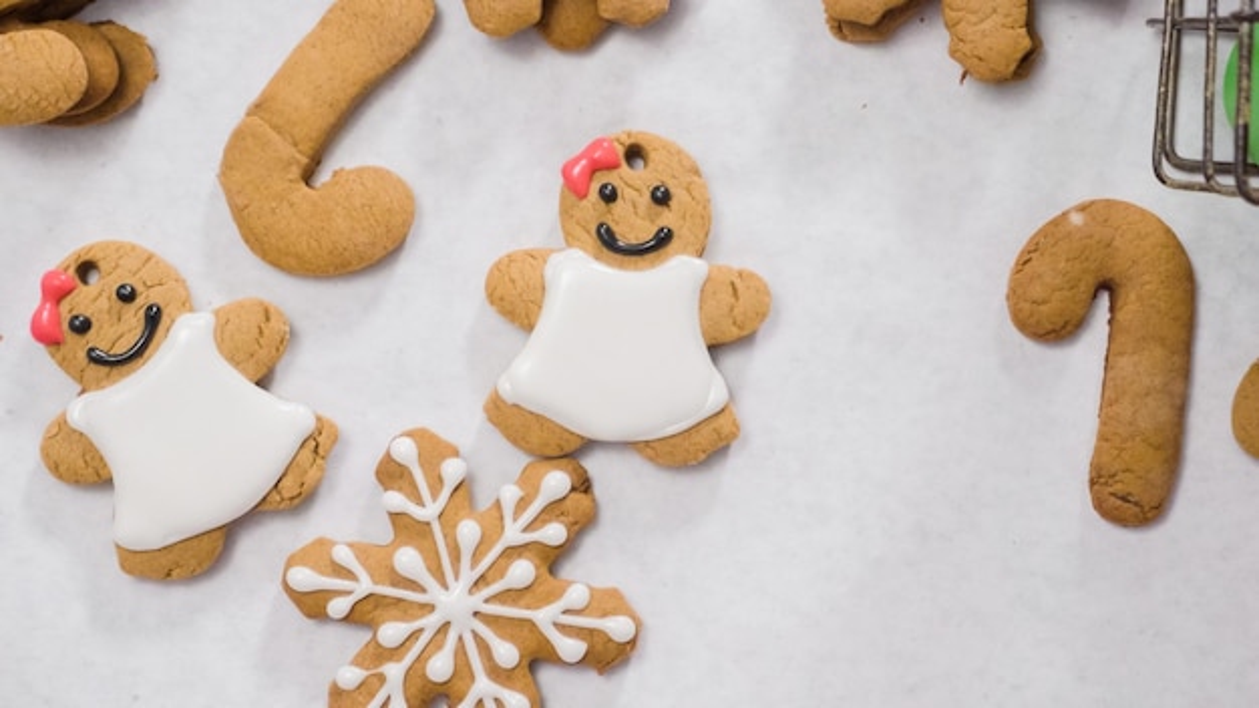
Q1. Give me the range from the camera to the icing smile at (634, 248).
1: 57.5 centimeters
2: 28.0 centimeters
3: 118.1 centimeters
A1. 1: 57.5 centimeters

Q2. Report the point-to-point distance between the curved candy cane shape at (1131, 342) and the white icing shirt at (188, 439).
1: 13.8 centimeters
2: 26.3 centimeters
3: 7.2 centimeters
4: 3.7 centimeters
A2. 2: 26.3 centimeters

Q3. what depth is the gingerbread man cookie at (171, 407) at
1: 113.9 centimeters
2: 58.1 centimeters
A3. 2: 58.1 centimeters

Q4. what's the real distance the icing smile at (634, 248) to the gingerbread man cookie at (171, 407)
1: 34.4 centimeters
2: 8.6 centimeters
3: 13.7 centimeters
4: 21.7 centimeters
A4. 3: 13.7 centimeters

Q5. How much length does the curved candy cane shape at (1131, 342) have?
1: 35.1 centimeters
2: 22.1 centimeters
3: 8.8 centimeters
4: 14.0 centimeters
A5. 3: 8.8 centimeters

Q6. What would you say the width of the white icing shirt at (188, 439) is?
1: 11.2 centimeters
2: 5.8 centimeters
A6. 2: 5.8 centimeters

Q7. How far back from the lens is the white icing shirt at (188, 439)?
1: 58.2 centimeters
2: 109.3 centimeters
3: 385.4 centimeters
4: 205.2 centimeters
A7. 1: 58.2 centimeters

